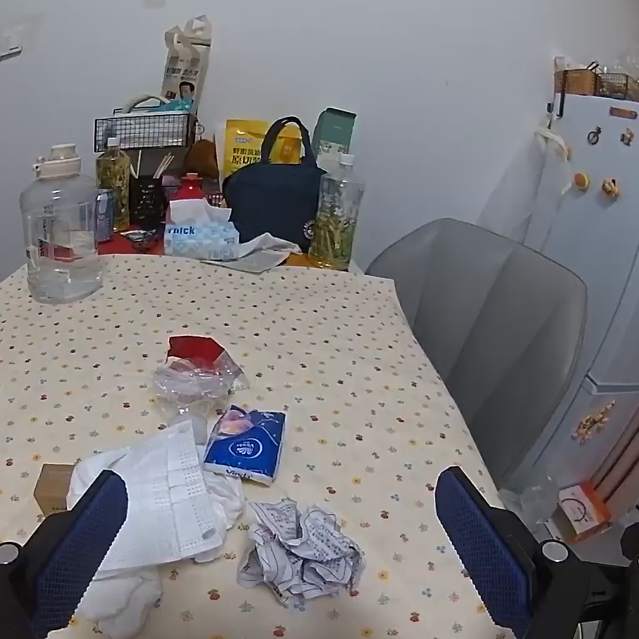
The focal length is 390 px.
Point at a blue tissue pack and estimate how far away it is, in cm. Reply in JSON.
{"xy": [243, 448], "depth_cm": 28.7}
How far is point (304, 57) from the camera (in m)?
0.826
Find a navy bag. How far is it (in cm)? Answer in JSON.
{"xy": [274, 198], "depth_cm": 73.7}
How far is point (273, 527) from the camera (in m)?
0.197
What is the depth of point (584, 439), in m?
0.956
